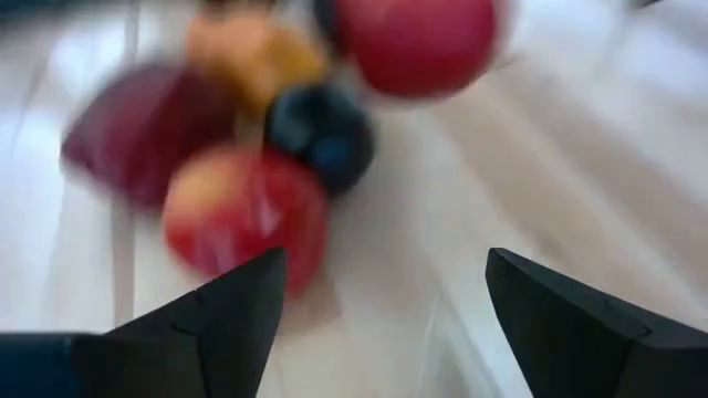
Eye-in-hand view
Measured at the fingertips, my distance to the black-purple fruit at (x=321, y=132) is 0.072 metres.
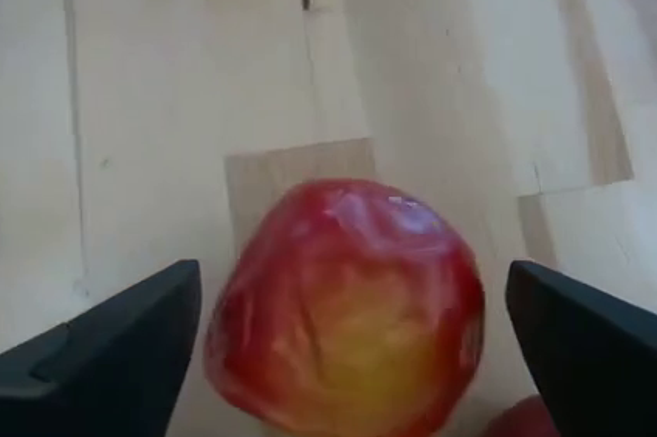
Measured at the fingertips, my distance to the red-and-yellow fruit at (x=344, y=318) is 0.014 metres.
